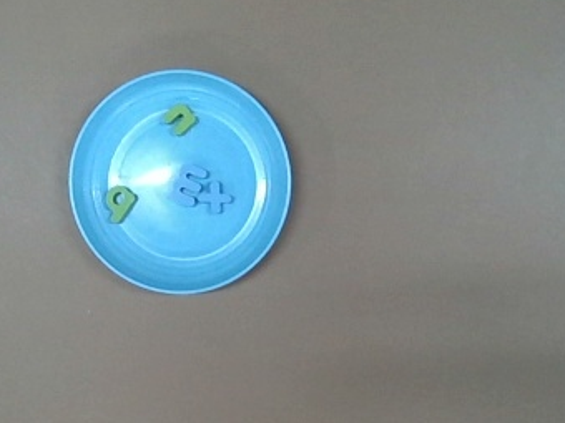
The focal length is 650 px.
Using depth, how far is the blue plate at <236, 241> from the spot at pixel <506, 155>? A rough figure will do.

0.26 m

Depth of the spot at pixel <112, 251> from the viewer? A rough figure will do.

0.58 m

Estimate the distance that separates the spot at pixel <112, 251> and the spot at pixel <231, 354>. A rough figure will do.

0.15 m

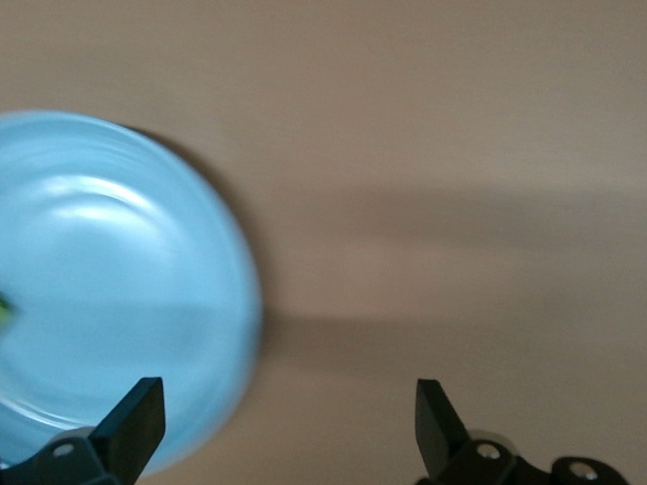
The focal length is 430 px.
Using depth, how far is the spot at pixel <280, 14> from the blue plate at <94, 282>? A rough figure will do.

0.18 m

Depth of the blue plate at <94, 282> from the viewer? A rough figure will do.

0.23 m

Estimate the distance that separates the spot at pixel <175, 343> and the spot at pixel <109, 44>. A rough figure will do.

0.17 m

